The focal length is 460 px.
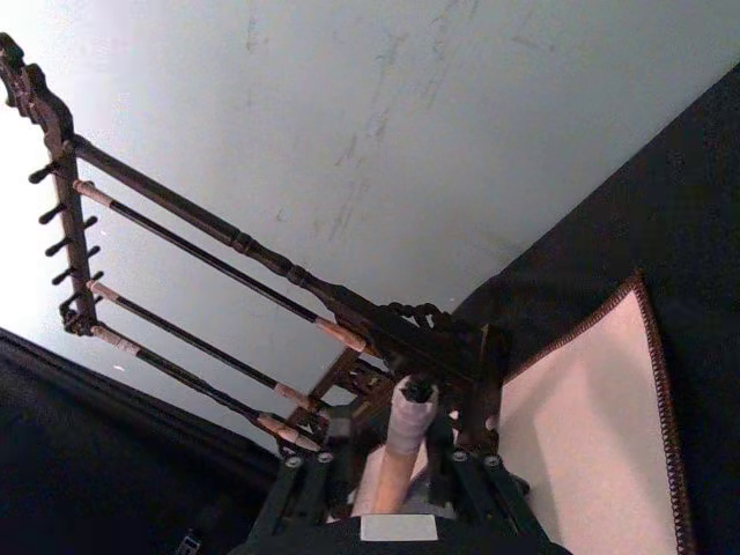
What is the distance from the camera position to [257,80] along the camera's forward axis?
1.239ft

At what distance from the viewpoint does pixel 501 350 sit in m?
0.34

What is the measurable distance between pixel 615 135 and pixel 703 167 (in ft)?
0.30

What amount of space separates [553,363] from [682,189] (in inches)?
4.64

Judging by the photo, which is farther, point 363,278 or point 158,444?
point 158,444

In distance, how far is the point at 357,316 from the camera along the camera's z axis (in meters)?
0.30

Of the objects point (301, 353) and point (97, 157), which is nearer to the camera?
point (97, 157)

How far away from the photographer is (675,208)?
0.24 meters

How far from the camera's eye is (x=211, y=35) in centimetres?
36.1

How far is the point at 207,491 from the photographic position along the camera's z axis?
42.10 inches

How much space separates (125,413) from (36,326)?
279 millimetres

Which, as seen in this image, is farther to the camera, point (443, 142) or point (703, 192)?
point (443, 142)

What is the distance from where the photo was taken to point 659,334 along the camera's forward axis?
0.640 ft

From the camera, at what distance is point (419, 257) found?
47.0cm

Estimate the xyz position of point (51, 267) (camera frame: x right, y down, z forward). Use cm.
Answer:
(-53.9, -1.8, 77.0)

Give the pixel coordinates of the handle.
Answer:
(399,434)

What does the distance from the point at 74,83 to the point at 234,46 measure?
0.650 feet

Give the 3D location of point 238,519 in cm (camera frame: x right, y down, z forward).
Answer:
(-30.2, 56.9, 106.3)
